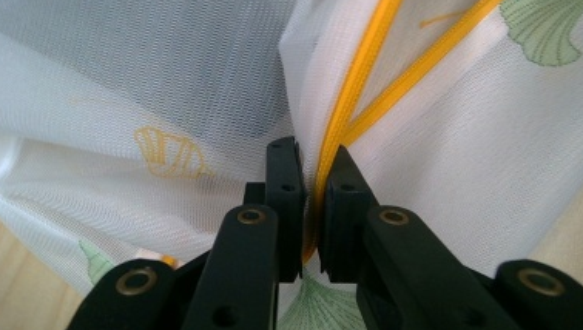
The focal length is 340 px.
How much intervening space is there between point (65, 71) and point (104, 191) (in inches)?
2.25

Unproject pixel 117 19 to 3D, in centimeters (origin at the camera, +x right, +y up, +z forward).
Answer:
(-7.3, 6.1, 13.8)

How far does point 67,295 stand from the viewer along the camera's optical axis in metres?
0.130

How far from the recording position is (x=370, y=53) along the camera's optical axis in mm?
89

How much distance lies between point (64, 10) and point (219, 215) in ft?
0.363

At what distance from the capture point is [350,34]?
8.9cm

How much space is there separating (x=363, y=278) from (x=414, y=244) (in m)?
0.021

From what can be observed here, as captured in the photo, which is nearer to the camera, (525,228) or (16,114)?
(525,228)

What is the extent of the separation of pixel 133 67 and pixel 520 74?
0.150m

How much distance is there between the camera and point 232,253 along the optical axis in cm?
6.4

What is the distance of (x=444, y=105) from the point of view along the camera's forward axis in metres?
0.125

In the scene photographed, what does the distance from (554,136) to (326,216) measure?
0.090m

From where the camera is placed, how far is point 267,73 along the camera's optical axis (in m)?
0.128

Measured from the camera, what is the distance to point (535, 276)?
0.064 m

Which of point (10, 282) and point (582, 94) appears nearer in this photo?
point (582, 94)

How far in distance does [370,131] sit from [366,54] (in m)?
0.032

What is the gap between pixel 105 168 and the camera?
13.6 cm

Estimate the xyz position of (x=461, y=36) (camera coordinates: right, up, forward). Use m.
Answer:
(0.063, 0.048, 0.125)

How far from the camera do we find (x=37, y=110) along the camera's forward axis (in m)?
0.139

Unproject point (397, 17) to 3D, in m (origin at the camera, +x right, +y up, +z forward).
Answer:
(0.040, 0.055, 0.127)

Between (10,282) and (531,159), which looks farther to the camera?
(10,282)
